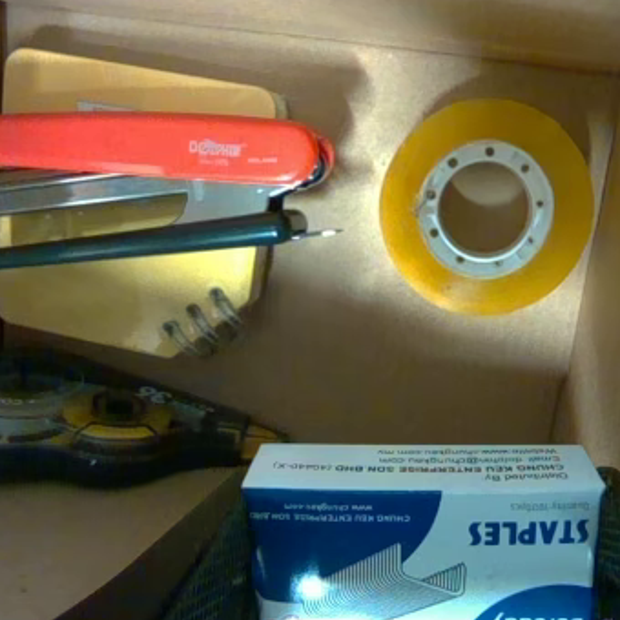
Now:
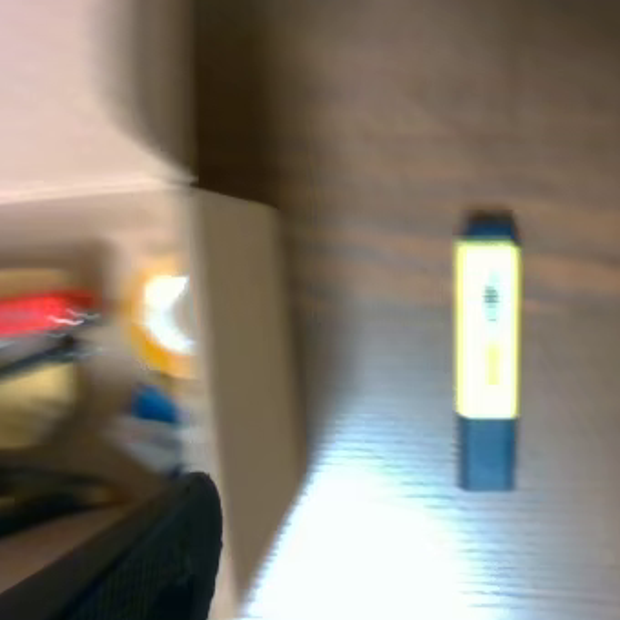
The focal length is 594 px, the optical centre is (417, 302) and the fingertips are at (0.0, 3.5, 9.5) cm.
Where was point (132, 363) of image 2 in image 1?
[347, 267]
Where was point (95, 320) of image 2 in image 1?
[319, 185]
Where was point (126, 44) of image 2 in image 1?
out of view
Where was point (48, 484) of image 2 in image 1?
[197, 416]
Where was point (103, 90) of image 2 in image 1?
out of view
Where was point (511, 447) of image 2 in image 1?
out of view
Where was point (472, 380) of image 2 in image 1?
out of view
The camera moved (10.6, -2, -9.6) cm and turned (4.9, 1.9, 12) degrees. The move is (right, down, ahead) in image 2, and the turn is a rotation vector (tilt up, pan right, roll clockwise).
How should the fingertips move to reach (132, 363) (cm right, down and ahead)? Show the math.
Same point in image 1: (347, 267)
Lens distortion: small
With the camera's turn undone = (347, 267) rotated by (-4.9, -1.9, -12) degrees = (327, 335)
Parallax in x = 327 - 132 = 195 px
Pixels from centre = 327 - 417 = -90 px
Depth = (focal length * move right - pixels from centre * move ahead) / parallax = (594 * 10.6 - (-90) * (-9.6)) / 195 = (6296.4 - 864) / 195 = 5432.4 / 195 = 27.9 cm
Right of the camera = (x - centre x) * depth / focal length = (132 - 417) * 27.9 / 594 = -13.4 cm
Down from the camera = (y - centre y) * depth / focal length = (363 - 302) * 27.9 / 594 = 2.9 cm
Offset = (right, down, depth) - fingertips = (-13.4, 2.9, 27.9) - (0.0, 3.5, 9.5) = (-13.4, -0.6, 18.4) cm
Between the fingers? no
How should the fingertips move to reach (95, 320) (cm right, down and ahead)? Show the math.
Same point in image 1: (319, 185)
Lens distortion: small
With the camera's turn undone = (319, 185) rotated by (-4.9, -1.9, -12) degrees = (283, 261)
Parallax in x = 283 - 95 = 188 px
Pixels from centre = 283 - 417 = -134 px
Depth = (focal length * move right - pixels from centre * move ahead) / parallax = (594 * 10.6 - (-134) * (-9.6)) / 188 = (6296.4 - 1286.4) / 188 = 5010 / 188 = 26.6 cm
Right of the camera = (x - centre x) * depth / focal length = (95 - 417) * 26.6 / 594 = -14.4 cm
Down from the camera = (y - centre y) * depth / focal length = (320 - 302) * 26.6 / 594 = 0.8 cm
Offset = (right, down, depth) - fingertips = (-14.4, 0.8, 26.6) - (0.0, 3.5, 9.5) = (-14.4, -2.7, 17.1) cm
Between the fingers? no
